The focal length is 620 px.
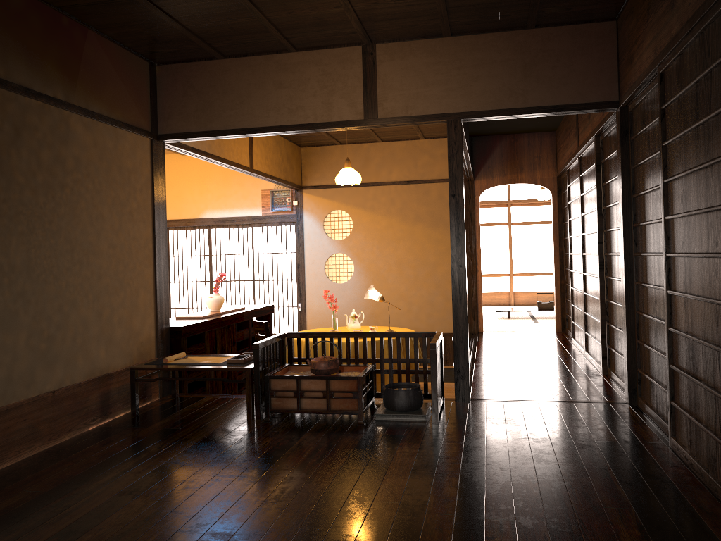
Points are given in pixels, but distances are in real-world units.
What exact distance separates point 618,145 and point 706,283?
5.90ft

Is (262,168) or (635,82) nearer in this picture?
(635,82)

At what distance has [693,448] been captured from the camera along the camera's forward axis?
295 centimetres

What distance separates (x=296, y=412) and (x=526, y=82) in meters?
2.72

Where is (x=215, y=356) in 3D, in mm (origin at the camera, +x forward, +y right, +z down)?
(4642, -1081, 771)

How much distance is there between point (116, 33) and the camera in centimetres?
423

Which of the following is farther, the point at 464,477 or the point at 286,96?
the point at 286,96

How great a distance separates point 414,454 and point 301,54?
2978 millimetres

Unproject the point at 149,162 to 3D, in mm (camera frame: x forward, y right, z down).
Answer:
(4792, -1619, -691)

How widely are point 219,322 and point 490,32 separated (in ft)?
11.0

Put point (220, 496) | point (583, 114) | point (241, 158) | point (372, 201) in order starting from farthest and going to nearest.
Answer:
point (372, 201)
point (241, 158)
point (583, 114)
point (220, 496)

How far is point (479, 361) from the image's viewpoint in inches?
239

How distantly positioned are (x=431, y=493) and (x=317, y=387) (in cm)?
138

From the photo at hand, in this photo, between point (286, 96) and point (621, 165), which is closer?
point (621, 165)

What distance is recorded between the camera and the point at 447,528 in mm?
2381

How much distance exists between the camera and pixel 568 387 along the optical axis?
4792 mm

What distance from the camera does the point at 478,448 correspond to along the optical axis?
11.0ft

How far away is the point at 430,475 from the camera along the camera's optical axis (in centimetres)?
297

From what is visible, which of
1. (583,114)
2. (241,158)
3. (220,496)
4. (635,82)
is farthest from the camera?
(241,158)

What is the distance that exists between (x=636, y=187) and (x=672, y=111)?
3.45 ft

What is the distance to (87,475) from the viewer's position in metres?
3.10

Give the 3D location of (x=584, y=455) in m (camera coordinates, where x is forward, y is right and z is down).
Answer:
(3.19, 1.14, 1.04)

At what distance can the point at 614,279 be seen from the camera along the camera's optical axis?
4.83m
